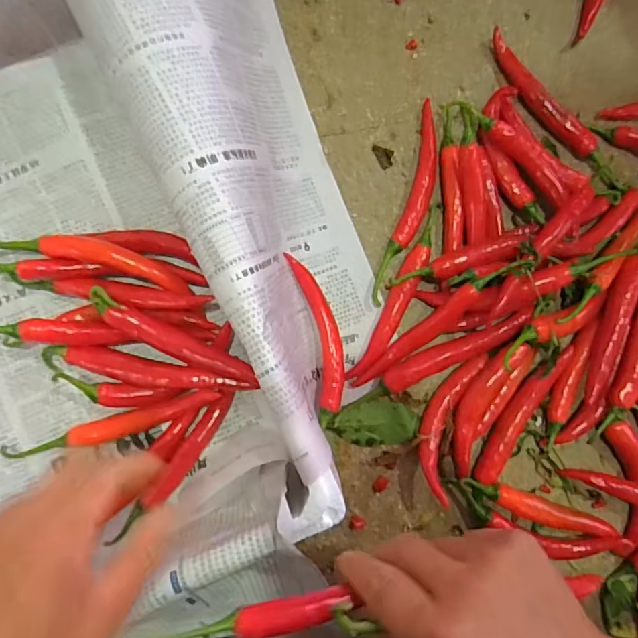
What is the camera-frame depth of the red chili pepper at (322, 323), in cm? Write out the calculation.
Opposite edges: (299, 261), (334, 412)
Real size across the view ≈ 13.5 cm
Size in pixels = √((334 - 299)² + (412 - 261)²) = 155 px
Focal length ≈ 520 px
Distance from the camera = focal length × real size / size in pixels = 520 × 13.5 / 155 = 45.3 cm
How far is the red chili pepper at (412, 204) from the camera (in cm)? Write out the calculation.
Opposite edges: (431, 103), (376, 304)
Real size across the view ≈ 18.8 cm
Size in pixels = √((431 - 376)² + (304 - 103)²) = 208 px
Distance from the camera = focal length × real size / size in pixels = 520 × 18.8 / 208 = 47.0 cm
